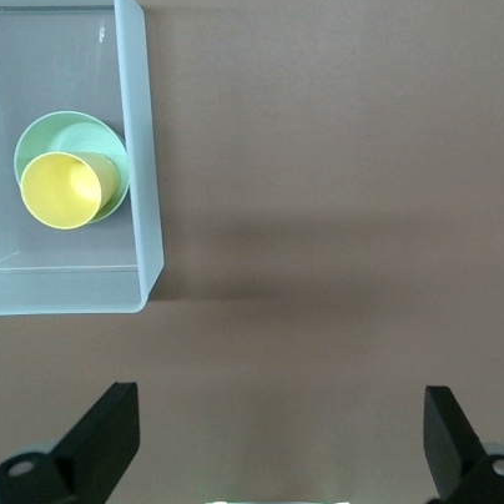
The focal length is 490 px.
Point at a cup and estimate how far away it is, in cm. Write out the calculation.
Location: (65, 186)
Edges: (69, 152), (69, 228)
Size in the image = 228 − 152 = 76 px
Real size ≈ 8.0 cm
Distance = focal length × real size / size in the image = 490 × 8.0 / 76 = 51.6 cm
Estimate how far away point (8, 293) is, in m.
0.52
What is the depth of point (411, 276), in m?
0.60
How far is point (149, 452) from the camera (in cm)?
64.6
